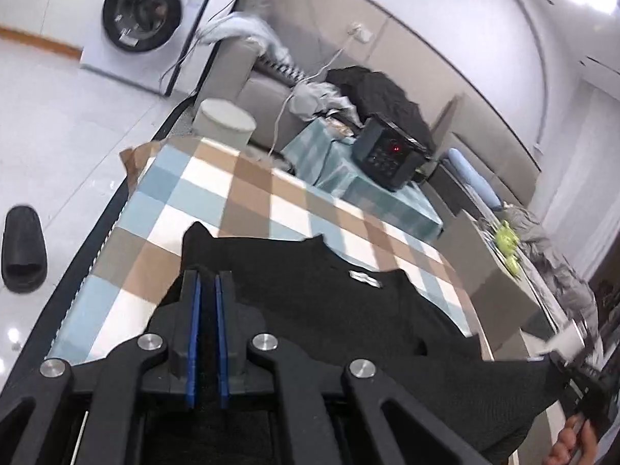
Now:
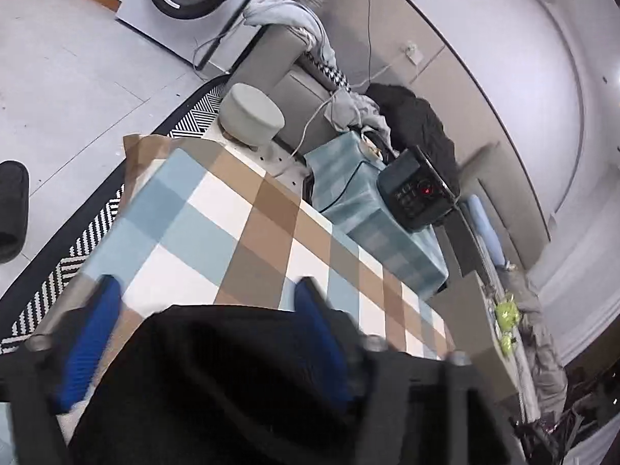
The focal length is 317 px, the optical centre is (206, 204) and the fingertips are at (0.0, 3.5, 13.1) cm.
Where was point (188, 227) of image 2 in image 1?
[186, 193]
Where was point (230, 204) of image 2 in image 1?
[214, 176]
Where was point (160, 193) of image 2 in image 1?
[159, 174]
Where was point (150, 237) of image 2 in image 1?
[159, 200]
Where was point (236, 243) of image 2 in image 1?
[225, 200]
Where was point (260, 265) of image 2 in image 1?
[248, 213]
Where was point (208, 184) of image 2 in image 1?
[194, 164]
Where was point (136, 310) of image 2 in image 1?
[160, 246]
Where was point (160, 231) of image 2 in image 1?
[165, 197]
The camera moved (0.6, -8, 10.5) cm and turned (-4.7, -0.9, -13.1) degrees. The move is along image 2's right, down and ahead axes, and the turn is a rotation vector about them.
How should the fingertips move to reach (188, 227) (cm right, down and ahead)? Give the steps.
Match in image 1: (186, 193)
Lens distortion: small
With the camera's turn undone = (186, 193) rotated by (4.7, 0.9, 13.1) degrees = (197, 163)
Shift in y = 163 - 227 = -64 px
Pixels from centre = 163 - 204 = -41 px
Depth = (focal length * move down - pixels from centre * move ahead) / shift = (317 * (-8) - (-41) * 10.5) / (-64) = (-2536 - (-430.5)) / (-64) = -2105.5 / (-64) = 32.9 cm
Right of the camera = (x - centre x) * depth / focal length = (188 - 206) * 32.9 / 317 = -1.9 cm
Down from the camera = (y - centre y) * depth / focal length = (227 - 204) * 32.9 / 317 = 2.4 cm
Offset = (right, down, depth) - fingertips = (-1.9, 2.4, 32.9) - (0.0, 3.5, 13.1) = (-1.9, -1.1, 19.8) cm
Between the fingers? no
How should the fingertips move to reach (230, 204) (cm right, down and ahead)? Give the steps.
Match in image 1: (214, 176)
Lens distortion: small
With the camera's turn undone = (214, 176) rotated by (4.7, 0.9, 13.1) degrees = (228, 153)
Shift in y = 153 - 204 = -51 px
Pixels from centre = 153 - 204 = -51 px
Depth = (focal length * move down - pixels from centre * move ahead) / shift = (317 * (-8) - (-51) * 10.5) / (-51) = (-2536 - (-535.5)) / (-51) = -2000.5 / (-51) = 39.2 cm
Right of the camera = (x - centre x) * depth / focal length = (230 - 206) * 39.2 / 317 = 3.0 cm
Down from the camera = (y - centre y) * depth / focal length = (204 - 204) * 39.2 / 317 = 0.0 cm
Offset = (right, down, depth) - fingertips = (3.0, 0.0, 39.2) - (0.0, 3.5, 13.1) = (3.0, -3.5, 26.1) cm
Between the fingers? no
